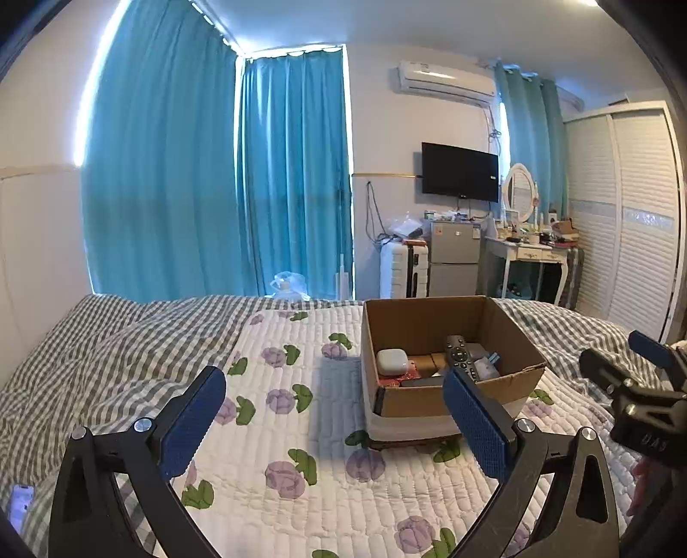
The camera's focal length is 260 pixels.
Need depth of the spot at pixel column 371, row 141 from the camera.
=> Approximately 1.89 m.
If you stretched a string from the spot at pixel column 449, row 207 straight to the spot at pixel column 451, row 99, how long would it be?
=> Approximately 1.03 m.
Which would the camera see as farther away: the spot at pixel column 449, row 207 or the spot at pixel column 179, row 393?
=> The spot at pixel column 449, row 207.
